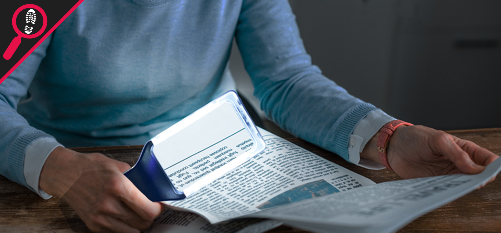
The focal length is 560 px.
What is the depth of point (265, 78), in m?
1.15
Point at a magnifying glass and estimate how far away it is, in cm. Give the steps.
Position in the image: (197, 150)
Opposite edges: (135, 186), (250, 117)
Span in the image = √((250 − 135)² + (186 − 117)²) = 134 px
Actual span ≈ 18.4 cm
Distance from the camera = focal length × actual span ÷ span in the image = 560 × 18.4 ÷ 134 = 76.9 cm
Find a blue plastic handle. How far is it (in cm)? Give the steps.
Position in the image: (152, 178)
Opposite edges: (138, 159), (170, 200)
Span in the image = √((170 − 138)² + (200 − 159)²) = 52 px
Actual span ≈ 6.8 cm
Distance from the camera = focal length × actual span ÷ span in the image = 560 × 6.8 ÷ 52 = 73.2 cm
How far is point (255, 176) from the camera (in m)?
0.82
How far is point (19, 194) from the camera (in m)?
0.82
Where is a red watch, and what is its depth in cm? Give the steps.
Position in the image: (386, 139)
Opposite edges: (380, 161), (395, 119)
Span in the image = √((395 − 380)² + (161 − 119)²) = 45 px
Actual span ≈ 6.8 cm
Distance from the camera = focal length × actual span ÷ span in the image = 560 × 6.8 ÷ 45 = 84.6 cm
